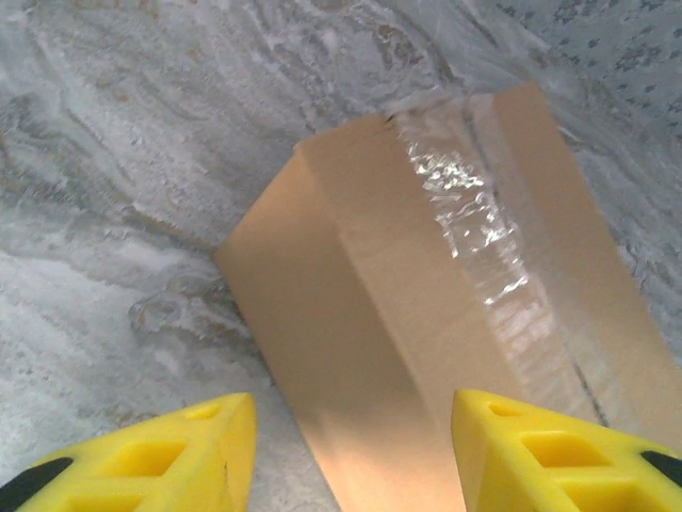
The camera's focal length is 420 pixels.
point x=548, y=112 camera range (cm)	19.0
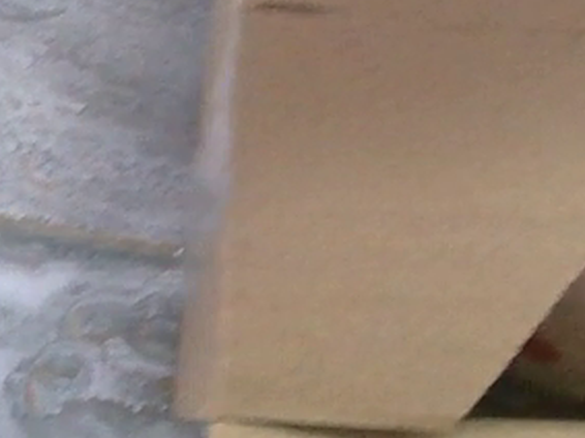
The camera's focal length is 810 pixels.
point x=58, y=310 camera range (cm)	28.3
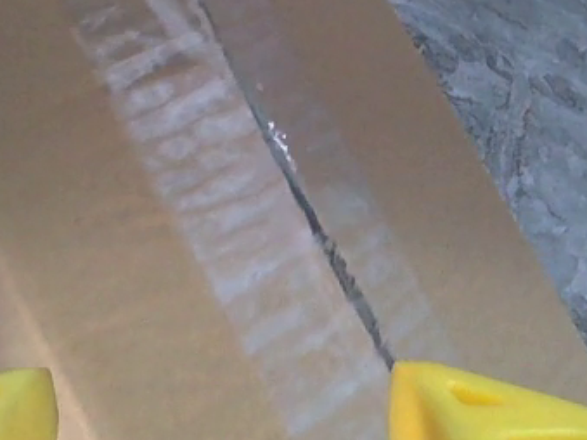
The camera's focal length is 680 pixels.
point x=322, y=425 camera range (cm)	15.8
